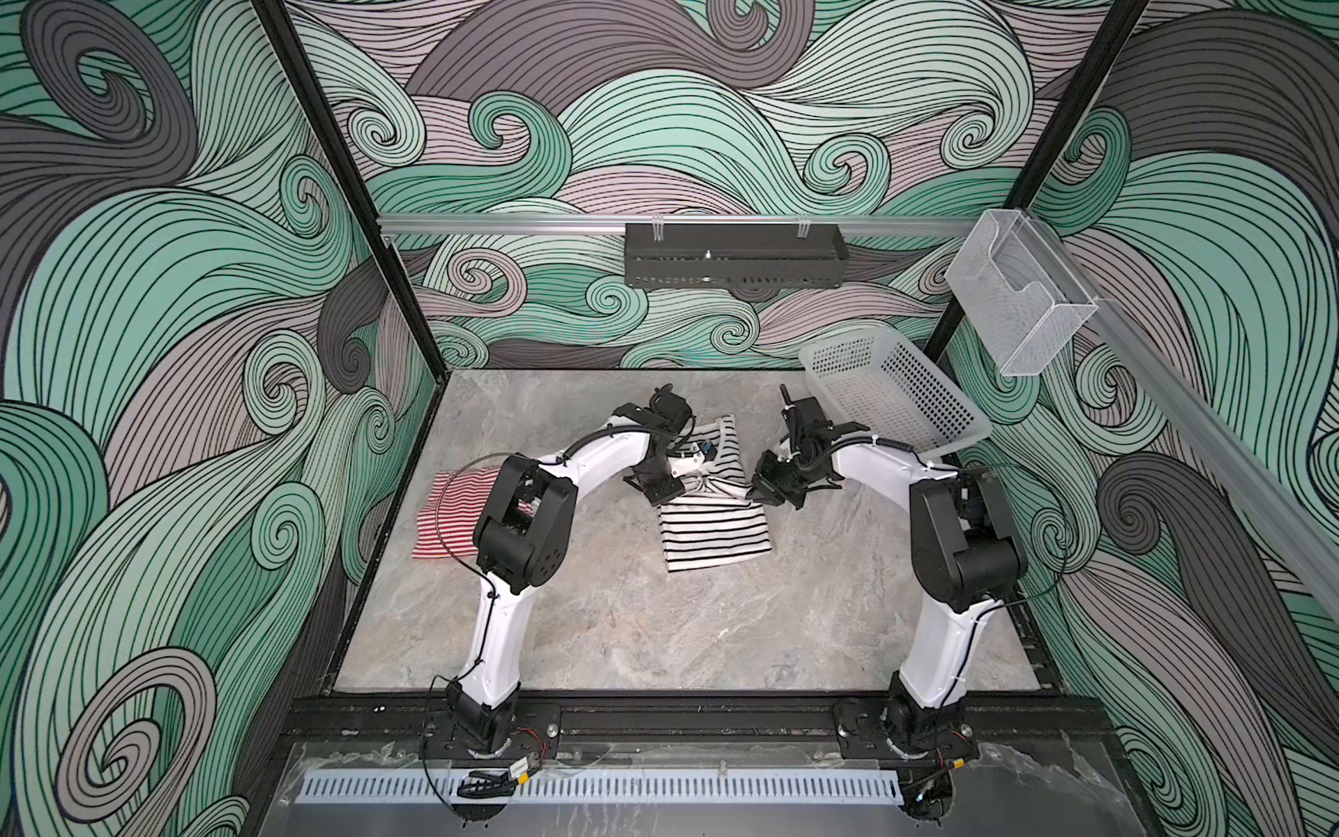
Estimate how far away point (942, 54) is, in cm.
76.8
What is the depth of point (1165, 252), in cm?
67.8
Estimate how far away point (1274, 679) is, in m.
0.562
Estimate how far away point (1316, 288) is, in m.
0.524
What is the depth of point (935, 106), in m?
0.837
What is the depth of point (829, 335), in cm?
120.6
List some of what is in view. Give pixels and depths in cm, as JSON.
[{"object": "white slotted cable duct", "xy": [420, 788], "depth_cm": 70.8}]
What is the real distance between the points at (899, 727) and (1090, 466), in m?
0.509
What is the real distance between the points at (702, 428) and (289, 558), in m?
0.774
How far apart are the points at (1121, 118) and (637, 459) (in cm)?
86.4
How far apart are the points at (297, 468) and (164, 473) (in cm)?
21.7
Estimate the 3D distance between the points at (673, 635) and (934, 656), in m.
0.397
